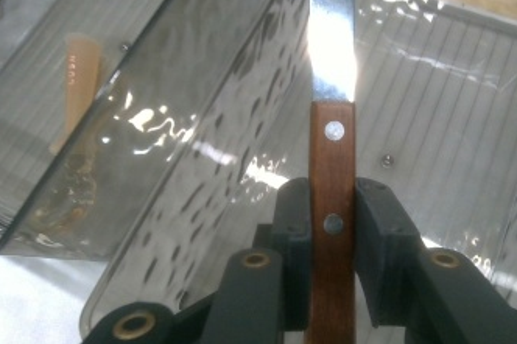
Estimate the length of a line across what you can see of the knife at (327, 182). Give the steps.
Real span ≈ 1.1 cm
Edges: (311, 182), (355, 182)
Span in pixels = 355 - 311 = 44 px
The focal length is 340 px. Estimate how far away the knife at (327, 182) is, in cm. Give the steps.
Depth = focal length · real span / span in pixels = 340 · 1.1 / 44 = 8.5 cm
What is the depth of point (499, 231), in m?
0.188
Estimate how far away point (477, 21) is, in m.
0.228
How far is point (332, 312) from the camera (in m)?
0.086
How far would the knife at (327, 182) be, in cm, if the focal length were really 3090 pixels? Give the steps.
Depth = focal length · real span / span in pixels = 3090 · 1.1 / 44 = 77.3 cm
